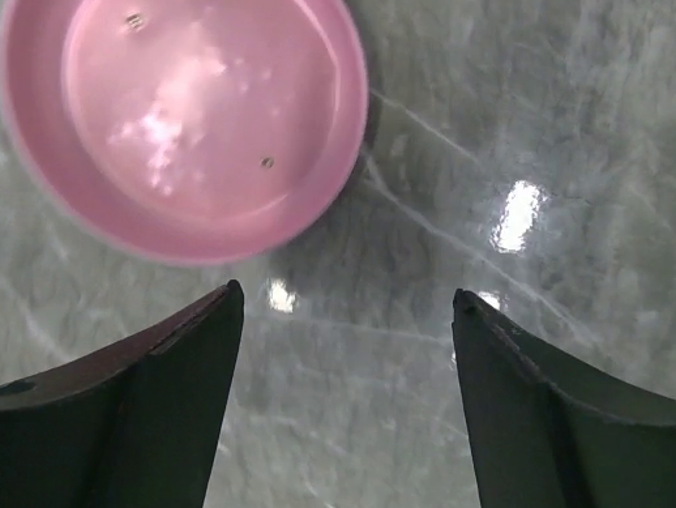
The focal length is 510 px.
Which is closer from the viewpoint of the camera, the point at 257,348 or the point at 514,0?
the point at 514,0

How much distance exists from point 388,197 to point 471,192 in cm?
3.2

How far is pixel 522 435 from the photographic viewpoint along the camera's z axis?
0.276 feet

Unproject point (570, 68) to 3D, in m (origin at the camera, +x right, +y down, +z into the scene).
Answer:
(0.084, -0.067, 0.176)

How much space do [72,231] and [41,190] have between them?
0.066 feet

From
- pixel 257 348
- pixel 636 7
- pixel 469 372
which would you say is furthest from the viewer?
pixel 257 348

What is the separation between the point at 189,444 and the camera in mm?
111

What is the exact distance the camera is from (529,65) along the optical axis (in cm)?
17.8

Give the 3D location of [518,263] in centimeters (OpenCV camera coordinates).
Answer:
(7.0, 0.4, 19.5)

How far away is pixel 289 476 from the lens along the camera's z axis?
227mm

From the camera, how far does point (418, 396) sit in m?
0.212

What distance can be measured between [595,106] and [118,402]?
0.178 metres

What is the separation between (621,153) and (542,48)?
0.159 feet

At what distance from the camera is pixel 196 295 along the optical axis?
212mm

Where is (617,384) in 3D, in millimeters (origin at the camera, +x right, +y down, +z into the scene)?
(45, 21, 80)

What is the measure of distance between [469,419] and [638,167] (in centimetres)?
12.0

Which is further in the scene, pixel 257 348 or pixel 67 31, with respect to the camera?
pixel 257 348

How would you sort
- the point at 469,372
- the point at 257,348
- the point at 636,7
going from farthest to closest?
the point at 257,348, the point at 636,7, the point at 469,372

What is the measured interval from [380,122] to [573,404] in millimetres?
140

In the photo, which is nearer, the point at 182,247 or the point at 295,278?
the point at 182,247

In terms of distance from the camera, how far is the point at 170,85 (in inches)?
7.18

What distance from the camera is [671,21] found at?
0.169 m

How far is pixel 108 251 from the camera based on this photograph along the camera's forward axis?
0.695 feet
